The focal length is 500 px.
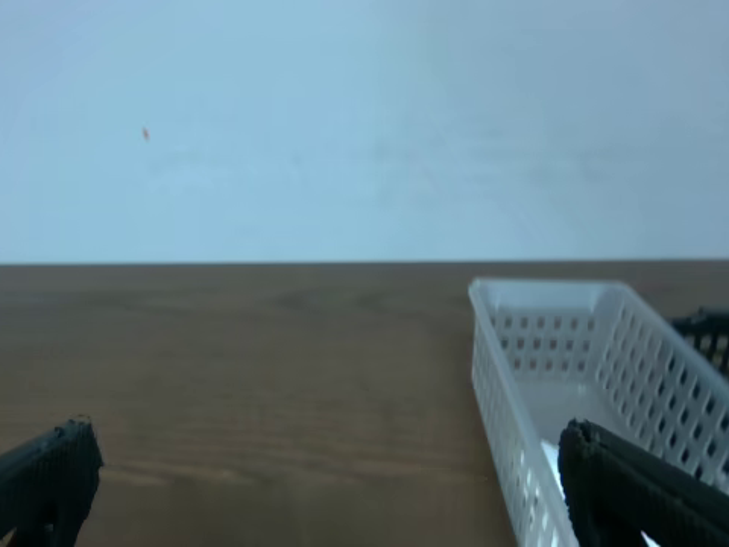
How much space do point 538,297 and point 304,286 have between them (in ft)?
0.900

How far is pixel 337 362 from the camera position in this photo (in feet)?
1.487

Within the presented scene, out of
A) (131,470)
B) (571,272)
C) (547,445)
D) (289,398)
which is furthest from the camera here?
(571,272)

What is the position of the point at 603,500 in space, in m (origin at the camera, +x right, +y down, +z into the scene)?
(0.039, 0.038, 0.084)

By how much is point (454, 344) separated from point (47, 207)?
1.654ft

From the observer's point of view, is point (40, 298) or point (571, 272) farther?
point (571, 272)

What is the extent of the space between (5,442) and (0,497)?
1.196 ft

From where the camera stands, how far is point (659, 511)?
0.233ft

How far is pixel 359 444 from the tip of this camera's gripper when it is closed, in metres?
0.285

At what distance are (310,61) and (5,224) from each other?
1.406 feet

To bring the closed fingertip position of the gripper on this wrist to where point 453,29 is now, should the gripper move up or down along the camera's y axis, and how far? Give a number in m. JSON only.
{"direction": "up", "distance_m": 0.286}

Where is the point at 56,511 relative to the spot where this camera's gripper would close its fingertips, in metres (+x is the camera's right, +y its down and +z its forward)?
(-0.044, 0.007, -0.015)

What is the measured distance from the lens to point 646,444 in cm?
36.2

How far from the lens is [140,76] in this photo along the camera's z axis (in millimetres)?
511

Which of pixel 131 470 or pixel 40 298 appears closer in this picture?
pixel 131 470

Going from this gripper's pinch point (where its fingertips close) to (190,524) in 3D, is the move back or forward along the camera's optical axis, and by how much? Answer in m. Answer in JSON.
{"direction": "forward", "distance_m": 0.200}

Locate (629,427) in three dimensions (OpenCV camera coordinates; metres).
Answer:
(0.197, 0.115, 0.383)

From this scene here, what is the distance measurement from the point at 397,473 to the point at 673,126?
509 millimetres

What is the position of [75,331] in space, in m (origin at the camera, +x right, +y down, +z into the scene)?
(-0.295, 0.060, 0.477)

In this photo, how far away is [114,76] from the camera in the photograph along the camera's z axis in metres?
0.509

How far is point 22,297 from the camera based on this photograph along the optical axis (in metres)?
0.532

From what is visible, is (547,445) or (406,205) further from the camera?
(406,205)

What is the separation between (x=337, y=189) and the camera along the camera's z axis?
1.924ft

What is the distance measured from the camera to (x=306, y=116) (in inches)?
21.41

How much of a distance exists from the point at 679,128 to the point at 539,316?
0.342 meters

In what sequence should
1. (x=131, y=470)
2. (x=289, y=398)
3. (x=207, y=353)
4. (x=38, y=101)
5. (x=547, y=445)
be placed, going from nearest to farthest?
(x=131, y=470) → (x=547, y=445) → (x=289, y=398) → (x=207, y=353) → (x=38, y=101)

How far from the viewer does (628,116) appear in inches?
22.65
